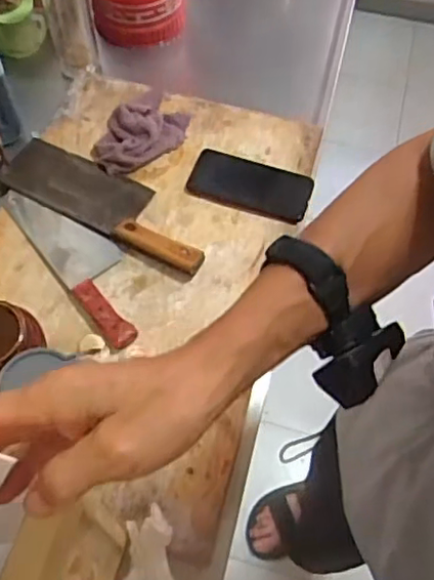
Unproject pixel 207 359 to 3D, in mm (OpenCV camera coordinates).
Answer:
(-6, 38, 355)

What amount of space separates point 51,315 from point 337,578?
3.244ft

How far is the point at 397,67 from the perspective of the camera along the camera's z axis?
2.157 m

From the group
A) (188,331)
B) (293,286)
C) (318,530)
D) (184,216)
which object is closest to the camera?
(293,286)

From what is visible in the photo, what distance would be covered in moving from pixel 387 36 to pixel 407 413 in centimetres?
194.0

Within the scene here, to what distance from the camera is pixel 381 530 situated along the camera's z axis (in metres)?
0.535

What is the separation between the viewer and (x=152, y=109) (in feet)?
2.922

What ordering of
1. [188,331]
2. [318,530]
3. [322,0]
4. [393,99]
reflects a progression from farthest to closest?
[393,99], [318,530], [322,0], [188,331]

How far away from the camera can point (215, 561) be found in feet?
2.247

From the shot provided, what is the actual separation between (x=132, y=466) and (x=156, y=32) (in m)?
0.847

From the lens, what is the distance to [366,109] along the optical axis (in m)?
2.159

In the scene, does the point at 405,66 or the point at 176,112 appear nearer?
the point at 176,112

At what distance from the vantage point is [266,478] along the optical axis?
1.450 m

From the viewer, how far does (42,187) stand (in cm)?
82.1

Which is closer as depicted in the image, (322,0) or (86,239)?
(86,239)

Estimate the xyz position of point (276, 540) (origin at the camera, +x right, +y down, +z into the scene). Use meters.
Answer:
(0.126, 0.527, 1.389)

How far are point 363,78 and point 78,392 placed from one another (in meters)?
2.076

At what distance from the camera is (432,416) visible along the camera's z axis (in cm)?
50.7

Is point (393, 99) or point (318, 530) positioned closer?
point (318, 530)

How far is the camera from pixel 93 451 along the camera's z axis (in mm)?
322

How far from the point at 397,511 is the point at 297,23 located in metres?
1.043

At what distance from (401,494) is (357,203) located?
0.232 meters

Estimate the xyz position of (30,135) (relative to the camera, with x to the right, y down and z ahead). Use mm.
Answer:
(-276, -227, 908)
